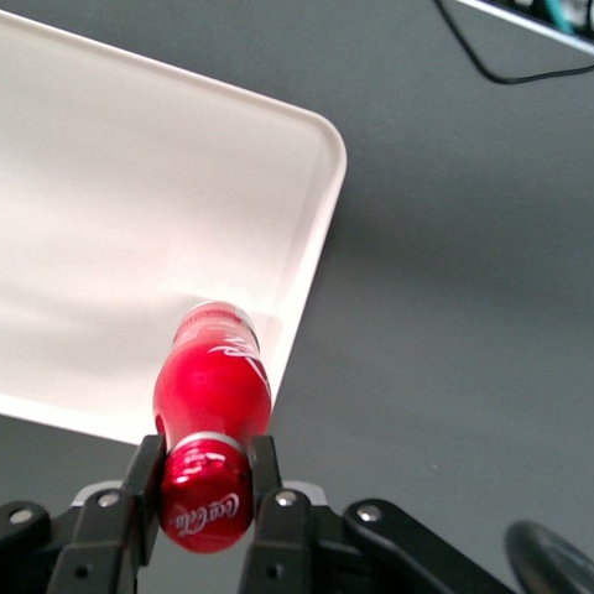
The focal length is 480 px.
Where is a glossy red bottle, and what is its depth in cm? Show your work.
Location: (210, 389)
Edges: (157, 427), (266, 427)
Apparent size = 266 − 157 = 109 px
Actual size ≈ 3.8 cm
Distance from the camera = focal length × actual size / apparent size = 480 × 3.8 / 109 = 16.7 cm
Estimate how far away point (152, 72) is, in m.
0.327
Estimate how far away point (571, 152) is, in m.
0.369
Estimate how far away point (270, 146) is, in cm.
34.4
